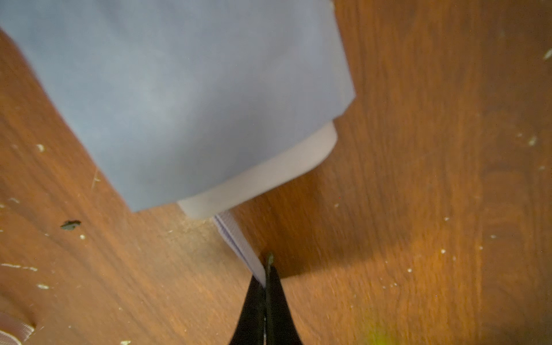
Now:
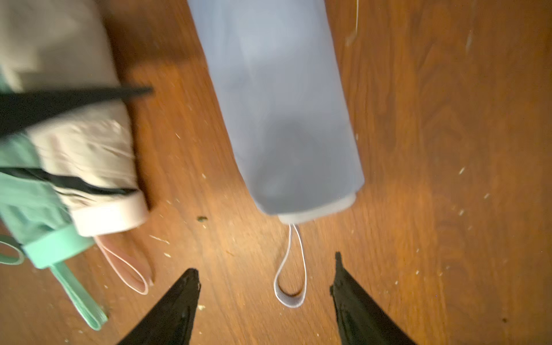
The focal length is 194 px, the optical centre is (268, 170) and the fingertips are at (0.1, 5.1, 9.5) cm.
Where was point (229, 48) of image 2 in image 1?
out of view
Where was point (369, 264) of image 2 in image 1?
[367, 252]
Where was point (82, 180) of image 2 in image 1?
out of view
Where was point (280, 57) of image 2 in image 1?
out of view
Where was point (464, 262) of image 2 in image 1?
[520, 225]
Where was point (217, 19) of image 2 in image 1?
out of view
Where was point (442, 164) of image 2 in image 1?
[511, 46]
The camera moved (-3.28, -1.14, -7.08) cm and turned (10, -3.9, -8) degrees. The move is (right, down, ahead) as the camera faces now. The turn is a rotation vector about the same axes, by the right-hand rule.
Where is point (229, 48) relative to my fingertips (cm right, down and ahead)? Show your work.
In image 1: out of view, so can't triangulate
Estimated depth ≈ 12.8 cm
Right of the camera ≈ -2.6 cm
Down from the camera ≈ -7.5 cm
Offset = (right, down, depth) - fingertips = (-2.6, -7.5, 12.8) - (0.1, 5.1, 9.5) = (-2.7, -12.6, 3.3) cm
Between the fingers? no
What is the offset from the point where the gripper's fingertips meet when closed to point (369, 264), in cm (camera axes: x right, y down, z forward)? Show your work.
In image 1: (367, 252)
Lens distortion: small
With the camera's turn undone = (367, 252) rotated by (-10, 3.9, 8) degrees = (379, 316)
Disparity in y = 316 - 264 = 52 px
Pixels from centre = 316 - 170 = 146 px
Depth = (focal length × move down - pixels from centre × move ahead) / disparity = (194 × (-1.14) - 146 × (-7.08)) / 52 = (-221.16 - (-1033.68)) / 52 = 812.52 / 52 = 15.6 cm
Right of the camera ≈ 8.1 cm
Down from the camera ≈ 7.1 cm
Offset = (right, down, depth) - fingertips = (8.1, 7.1, 15.6) - (0.1, 5.1, 9.5) = (8.0, 2.0, 6.1) cm
Between the fingers? no
